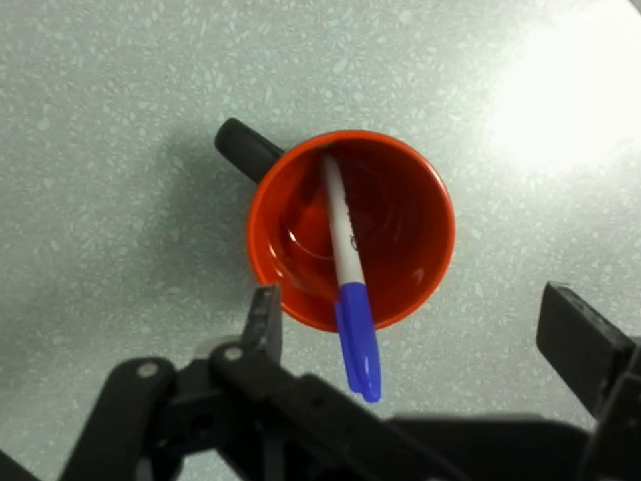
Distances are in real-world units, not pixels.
Input: Quick check: how far is the point at 33,256 from the point at 53,21?
Output: 13.4 centimeters
Input: Which one's nearer, the point at 582,418 or the point at 53,21?
Output: the point at 53,21
Input: What's the camera's distance to the mug at 401,220?
Output: 25.3 centimeters
Input: Can you tell how much farther the camera is from the point at 33,256 than from the point at 194,431?
Output: 17.8 centimeters
Input: Which sits closer to the camera, the point at 141,216 or the point at 380,288, in this frame?
Output: the point at 380,288
Input: If you stretched a string from the mug at 401,220 straight to the point at 17,101, how long would it be?
Output: 22.1 centimeters
Input: How far into the scene is the point at 17,101, counting from the camera?
Output: 27.1 centimeters
